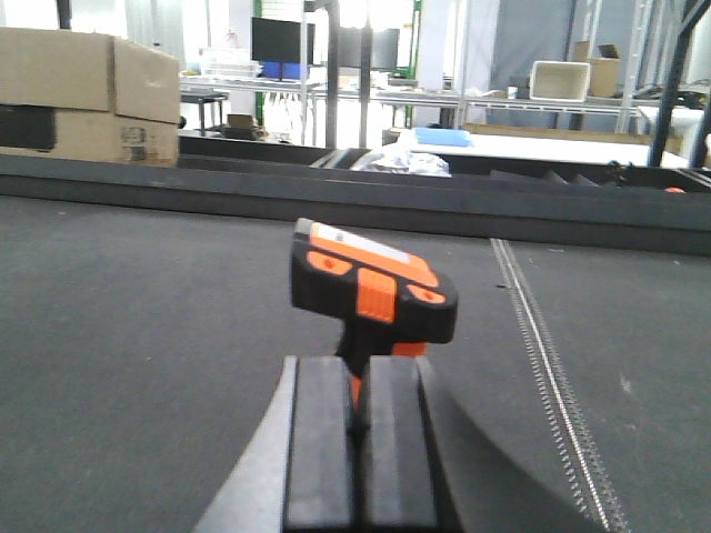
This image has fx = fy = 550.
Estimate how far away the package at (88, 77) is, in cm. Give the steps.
Actual size ≈ 21.3 cm
Endpoints: (85, 159), (91, 33)
Apparent size = √((91 - 85)² + (159 - 33)²) = 126 px
Depth = focal length × actual size / apparent size = 550 × 21.3 / 126 = 93.0 cm
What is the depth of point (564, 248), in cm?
86.4
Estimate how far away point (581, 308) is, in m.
0.653
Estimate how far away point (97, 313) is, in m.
0.591
